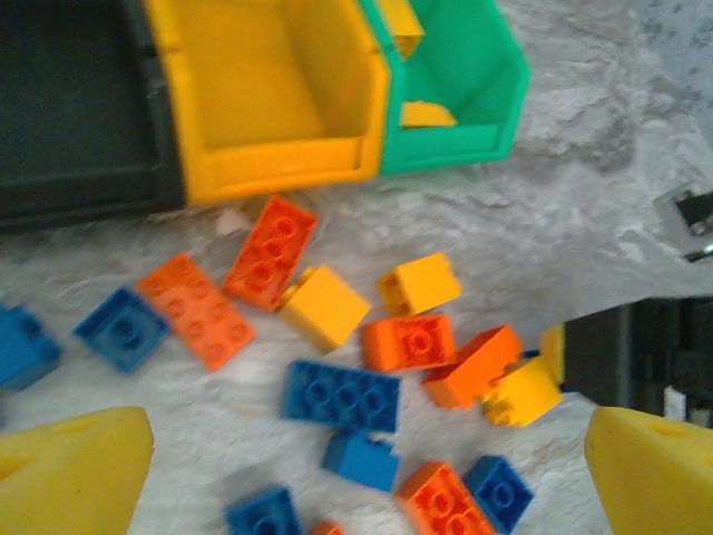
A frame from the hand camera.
From the lens, the blue square brick at (125, 329) is about 215mm away.
Aligning the TCP with the small yellow brick at (323, 309) requires a shift to the left.
For the TCP to aim directly at the yellow bin at (279, 83), the required in-plane correction is 65mm to the left and 57mm up.
